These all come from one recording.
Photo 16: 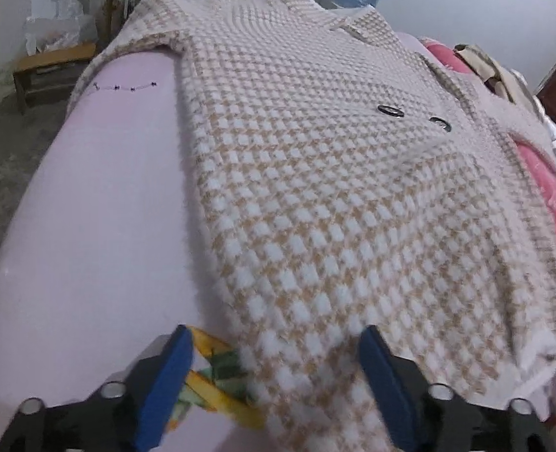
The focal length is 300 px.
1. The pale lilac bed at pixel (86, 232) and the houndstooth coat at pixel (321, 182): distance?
12.7 cm
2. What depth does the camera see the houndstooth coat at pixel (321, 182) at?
16.6 cm
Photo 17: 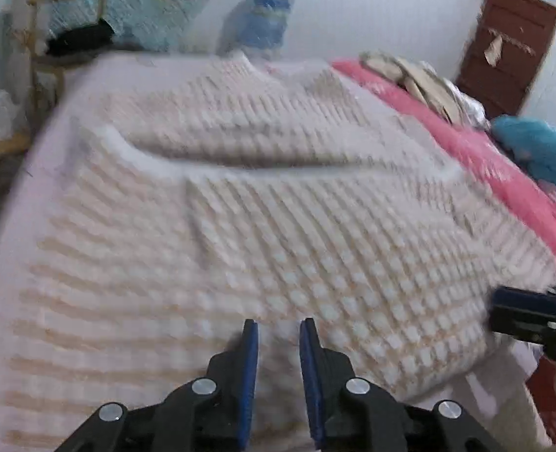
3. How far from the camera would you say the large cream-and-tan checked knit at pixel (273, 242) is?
16.6 cm
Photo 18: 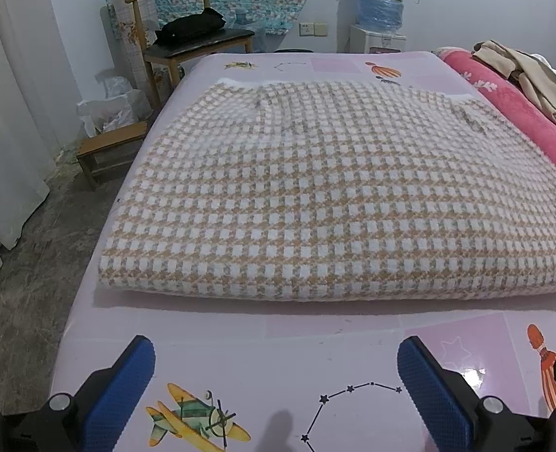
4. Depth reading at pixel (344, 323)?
19.9 cm
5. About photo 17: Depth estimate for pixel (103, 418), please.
5.5 cm
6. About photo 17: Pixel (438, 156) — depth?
36.3 cm
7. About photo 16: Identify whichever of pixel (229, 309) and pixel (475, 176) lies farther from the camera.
pixel (475, 176)
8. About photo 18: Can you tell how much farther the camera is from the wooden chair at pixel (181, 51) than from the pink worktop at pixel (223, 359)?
78.1 cm
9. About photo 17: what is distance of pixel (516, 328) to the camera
13.8 cm
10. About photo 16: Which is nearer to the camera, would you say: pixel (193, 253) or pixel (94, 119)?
pixel (193, 253)
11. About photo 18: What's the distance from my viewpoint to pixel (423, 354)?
8.6 cm
